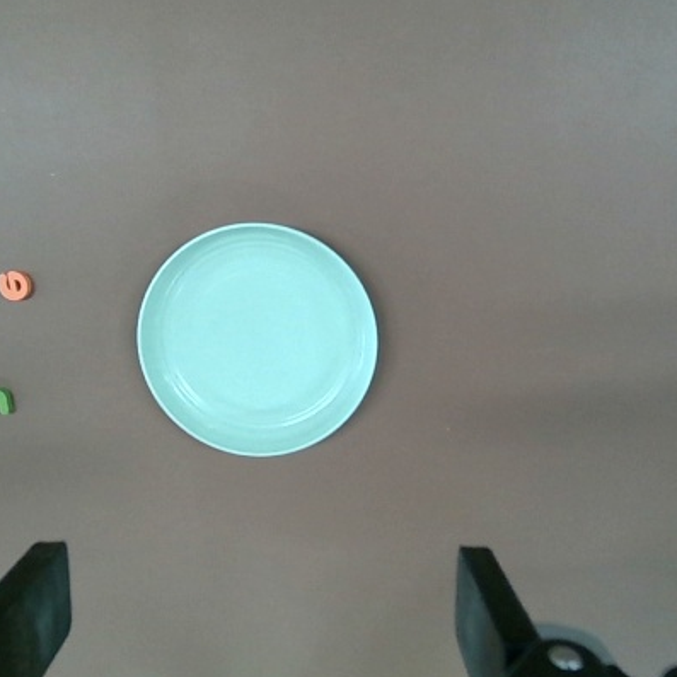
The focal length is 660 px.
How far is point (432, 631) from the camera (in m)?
0.617
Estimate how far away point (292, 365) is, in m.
0.565
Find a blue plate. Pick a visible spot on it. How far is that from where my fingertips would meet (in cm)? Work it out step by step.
Where the fingertips would meet: at (269, 561), depth ~ 16.4 cm
Blue plate: at (258, 326), depth ~ 55.9 cm
Ahead = object depth - fingertip depth = 55.9 - 16.4 = 39.5 cm
Right of the fingertips ~ -3.5 cm
Down from the fingertips ~ -5.6 cm
Straight-line distance = sqrt(ahead**2 + right**2 + down**2) = sqrt(39.5**2 + (-3.5)**2 + (-5.6)**2) = 40.0 cm
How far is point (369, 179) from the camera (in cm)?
53.5
